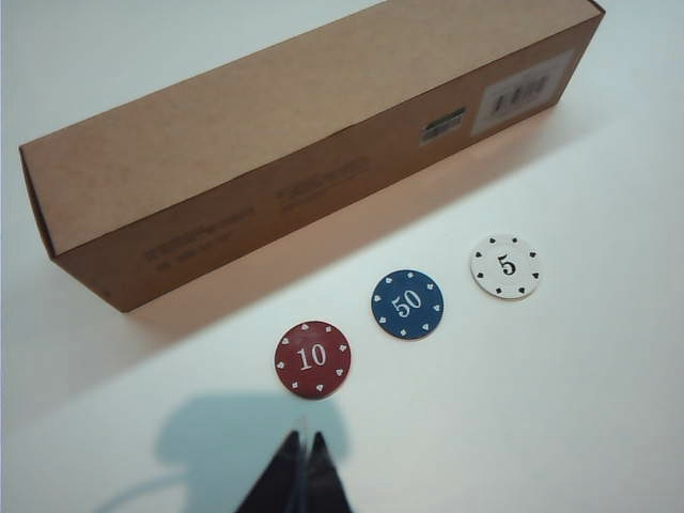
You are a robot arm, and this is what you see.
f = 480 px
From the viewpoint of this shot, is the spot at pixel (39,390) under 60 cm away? Yes
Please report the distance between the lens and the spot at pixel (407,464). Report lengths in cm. 22.9 cm
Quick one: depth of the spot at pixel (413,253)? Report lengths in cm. 27.2 cm
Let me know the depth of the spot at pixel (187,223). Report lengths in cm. 22.2 cm
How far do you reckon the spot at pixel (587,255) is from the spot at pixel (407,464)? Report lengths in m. 0.150 m
